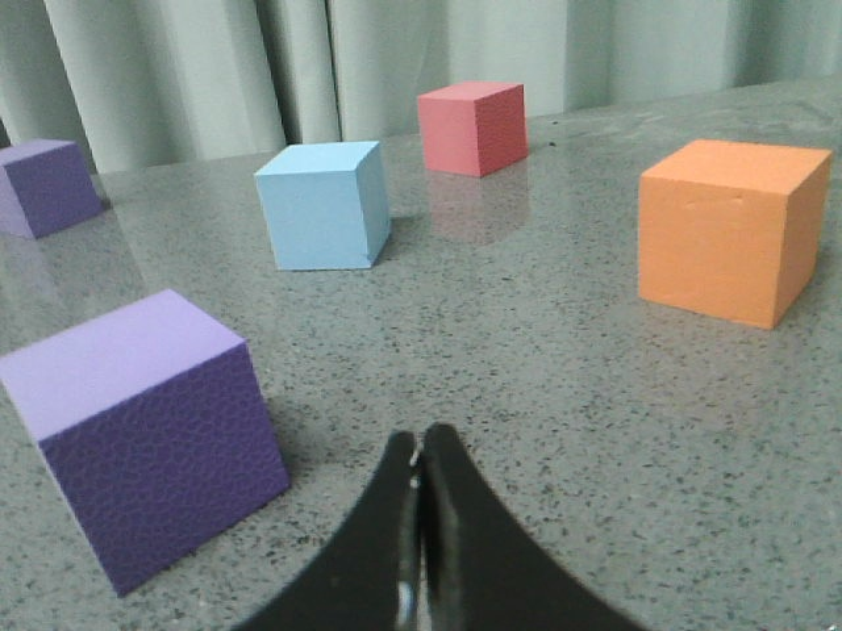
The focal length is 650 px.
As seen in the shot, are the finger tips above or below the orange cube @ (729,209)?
Below.

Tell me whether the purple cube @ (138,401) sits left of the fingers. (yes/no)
Yes.

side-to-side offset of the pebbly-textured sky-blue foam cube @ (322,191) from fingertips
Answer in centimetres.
5.8 centimetres left.

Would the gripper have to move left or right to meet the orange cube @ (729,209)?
Right.

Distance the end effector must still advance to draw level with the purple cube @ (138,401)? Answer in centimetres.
Roughly 6.3 centimetres.

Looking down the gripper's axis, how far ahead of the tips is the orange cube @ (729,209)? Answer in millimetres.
Roughly 163 millimetres.

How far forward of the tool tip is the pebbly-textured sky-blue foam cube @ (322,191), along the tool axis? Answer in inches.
Roughly 10.5 inches.

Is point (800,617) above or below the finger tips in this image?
Below.

